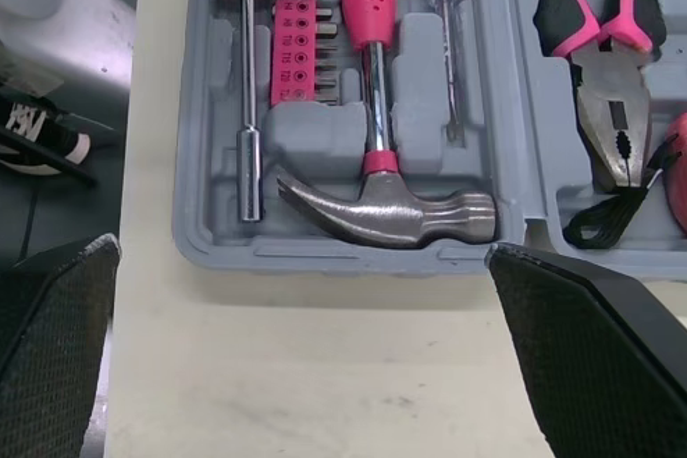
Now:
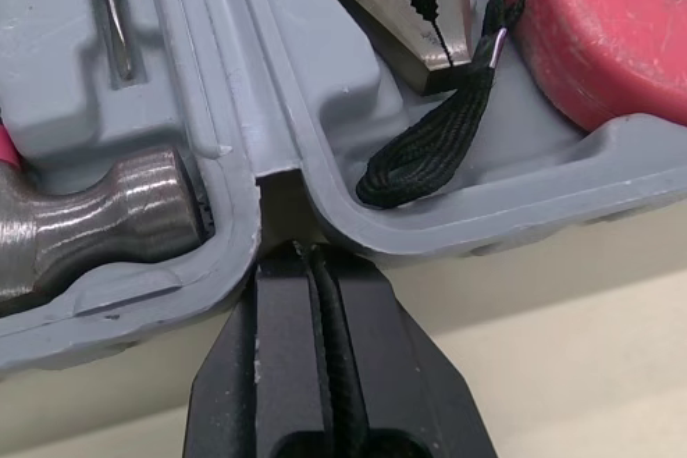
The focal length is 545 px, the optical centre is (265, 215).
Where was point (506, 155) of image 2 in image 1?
[641, 235]
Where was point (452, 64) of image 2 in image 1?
[629, 185]
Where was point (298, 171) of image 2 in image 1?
[544, 221]
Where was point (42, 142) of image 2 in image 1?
[415, 168]
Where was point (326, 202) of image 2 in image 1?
[554, 238]
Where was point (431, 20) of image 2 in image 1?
[625, 159]
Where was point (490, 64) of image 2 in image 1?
[647, 186]
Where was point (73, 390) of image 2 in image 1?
[399, 288]
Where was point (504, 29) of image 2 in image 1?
[661, 169]
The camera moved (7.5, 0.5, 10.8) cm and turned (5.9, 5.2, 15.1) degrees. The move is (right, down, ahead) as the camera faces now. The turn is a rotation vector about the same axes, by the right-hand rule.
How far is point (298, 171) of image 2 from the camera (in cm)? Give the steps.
Same point in image 1: (544, 221)
Lens distortion: small
With the camera's turn undone = (544, 221) rotated by (-5.9, -5.2, -15.1) degrees = (484, 212)
Parallax in x = 484 - 298 = 186 px
Pixels from centre = 484 - 265 = 219 px
Depth = (focal length * move right - pixels from centre * move ahead) / parallax = (545 * 7.5 - 219 * 10.8) / 186 = (4087.5 - 2365.2) / 186 = 1722.3 / 186 = 9.3 cm
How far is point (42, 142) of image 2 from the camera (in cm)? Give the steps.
Same point in image 1: (415, 168)
Lens distortion: small
With the camera's turn undone = (415, 168) rotated by (-5.9, -5.2, -15.1) degrees = (353, 194)
Parallax in x = 353 - 42 = 311 px
Pixels from centre = 353 - 265 = 88 px
Depth = (focal length * move right - pixels from centre * move ahead) / parallax = (545 * 7.5 - 88 * 10.8) / 311 = (4087.5 - 950.4) / 311 = 3137.1 / 311 = 10.1 cm
